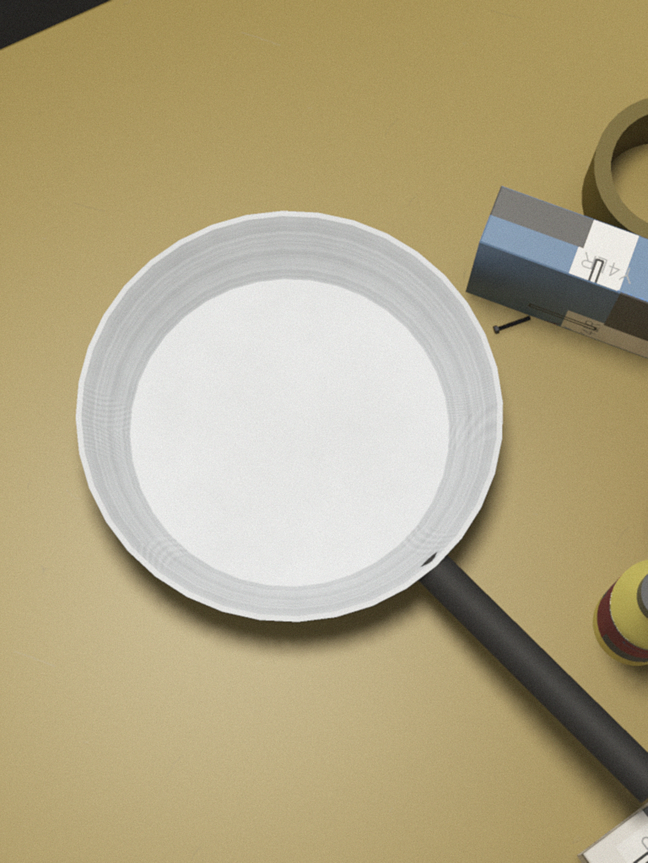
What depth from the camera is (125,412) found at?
1.064 metres

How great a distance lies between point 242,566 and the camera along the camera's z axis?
104.7 cm

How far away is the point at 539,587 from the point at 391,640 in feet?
0.297

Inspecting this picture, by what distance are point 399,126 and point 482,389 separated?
187mm

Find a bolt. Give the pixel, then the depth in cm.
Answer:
(510, 324), 108.9 cm

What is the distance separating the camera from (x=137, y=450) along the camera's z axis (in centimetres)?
106.4

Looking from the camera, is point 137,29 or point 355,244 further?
point 137,29

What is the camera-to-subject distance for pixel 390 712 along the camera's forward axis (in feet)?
3.382

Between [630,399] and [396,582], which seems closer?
[396,582]

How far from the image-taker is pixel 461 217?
3.641 ft

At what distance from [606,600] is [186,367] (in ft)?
0.914

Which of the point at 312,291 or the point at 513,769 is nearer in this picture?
the point at 513,769

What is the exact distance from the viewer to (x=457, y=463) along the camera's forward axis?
41.47 inches

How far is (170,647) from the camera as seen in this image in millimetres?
1038

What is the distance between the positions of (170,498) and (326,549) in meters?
0.095

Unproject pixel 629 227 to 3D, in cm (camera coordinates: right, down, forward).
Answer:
(17.7, -11.8, 105.8)

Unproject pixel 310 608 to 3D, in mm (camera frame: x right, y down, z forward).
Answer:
(-8, 98, 1007)

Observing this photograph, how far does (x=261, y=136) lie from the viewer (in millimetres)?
1121
